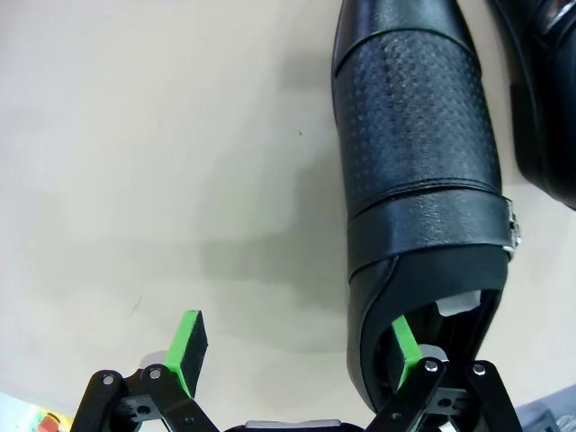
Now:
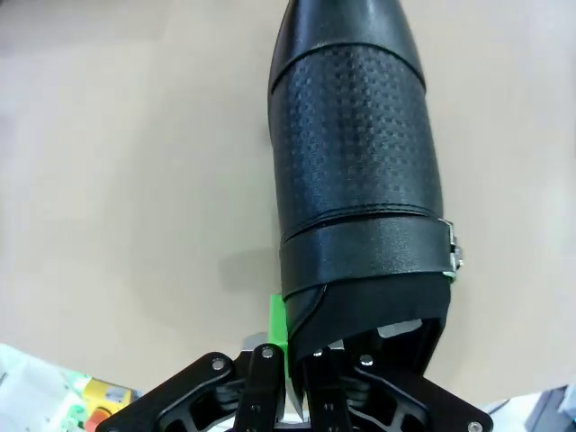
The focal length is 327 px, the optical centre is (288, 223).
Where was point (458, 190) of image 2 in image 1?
[175, 251]
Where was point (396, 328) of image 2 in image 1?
on the gripper
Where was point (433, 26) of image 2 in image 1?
[105, 57]
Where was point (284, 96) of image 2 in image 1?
moved
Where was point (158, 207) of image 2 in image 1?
out of view
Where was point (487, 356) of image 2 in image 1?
[309, 409]
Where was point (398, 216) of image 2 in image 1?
moved
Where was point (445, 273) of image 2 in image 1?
on the gripper
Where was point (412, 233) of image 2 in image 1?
moved
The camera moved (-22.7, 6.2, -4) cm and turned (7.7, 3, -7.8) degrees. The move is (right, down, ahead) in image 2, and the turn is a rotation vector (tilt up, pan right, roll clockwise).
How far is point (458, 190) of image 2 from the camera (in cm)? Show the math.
In image 1: (175, 251)
Lens distortion: too large to triangulate
Estimated depth: about 23.9 cm
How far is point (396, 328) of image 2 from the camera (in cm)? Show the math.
In image 1: it moves with the camera, so can't triangulate
Estimated depth: about 11.8 cm
